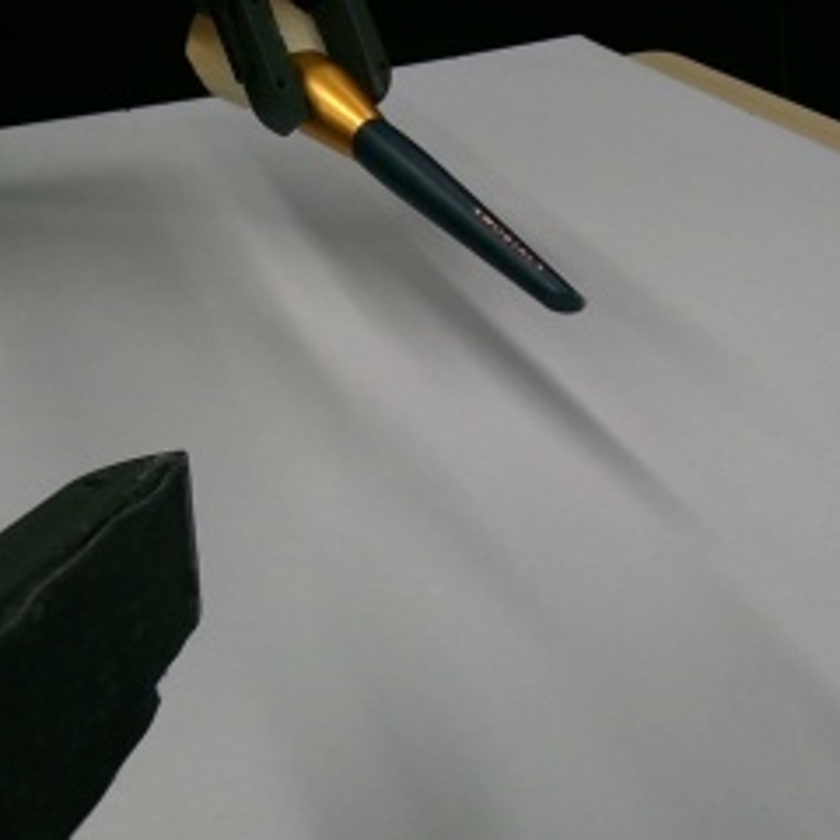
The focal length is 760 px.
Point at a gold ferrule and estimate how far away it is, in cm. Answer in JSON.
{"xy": [341, 103], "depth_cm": 25.0}
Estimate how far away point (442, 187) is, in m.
0.23
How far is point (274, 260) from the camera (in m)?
0.37
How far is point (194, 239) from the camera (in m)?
0.39
